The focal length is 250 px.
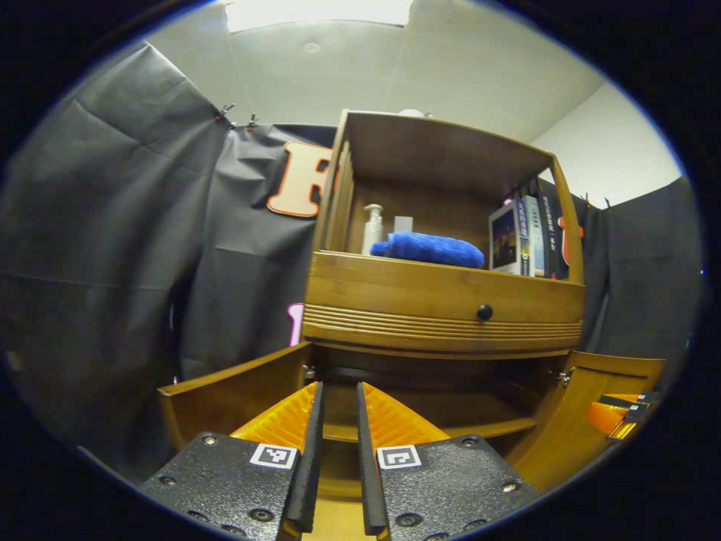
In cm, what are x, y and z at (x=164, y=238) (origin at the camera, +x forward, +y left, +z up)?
(44.3, 47.9, 9.3)

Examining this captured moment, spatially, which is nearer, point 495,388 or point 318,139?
point 495,388

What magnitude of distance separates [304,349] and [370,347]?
98 millimetres

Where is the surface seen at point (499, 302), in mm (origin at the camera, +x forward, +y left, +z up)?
(343, -228, -58)

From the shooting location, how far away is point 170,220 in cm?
46.4

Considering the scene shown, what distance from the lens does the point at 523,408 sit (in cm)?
39.1

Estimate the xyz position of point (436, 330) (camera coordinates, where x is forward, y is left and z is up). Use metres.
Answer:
(0.336, -0.115, -0.100)

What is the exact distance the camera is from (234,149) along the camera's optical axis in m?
0.726

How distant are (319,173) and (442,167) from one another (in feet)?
1.407

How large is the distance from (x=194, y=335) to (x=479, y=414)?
0.785m

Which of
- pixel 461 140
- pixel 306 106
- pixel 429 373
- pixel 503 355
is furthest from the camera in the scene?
pixel 306 106

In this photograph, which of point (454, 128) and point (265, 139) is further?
point (265, 139)

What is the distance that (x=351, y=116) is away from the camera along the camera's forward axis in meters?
0.482

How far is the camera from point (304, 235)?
0.725m

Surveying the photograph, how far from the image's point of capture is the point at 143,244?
374 millimetres

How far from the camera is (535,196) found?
51.2 centimetres

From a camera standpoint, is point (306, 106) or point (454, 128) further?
point (306, 106)

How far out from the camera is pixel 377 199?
0.776 meters

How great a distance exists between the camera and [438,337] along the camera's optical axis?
334 mm

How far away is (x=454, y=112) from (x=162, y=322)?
143.7cm

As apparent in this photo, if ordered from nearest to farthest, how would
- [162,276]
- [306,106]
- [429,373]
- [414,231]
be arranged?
[162,276] → [429,373] → [414,231] → [306,106]

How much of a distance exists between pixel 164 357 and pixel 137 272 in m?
0.277

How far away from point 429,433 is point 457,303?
0.299 metres
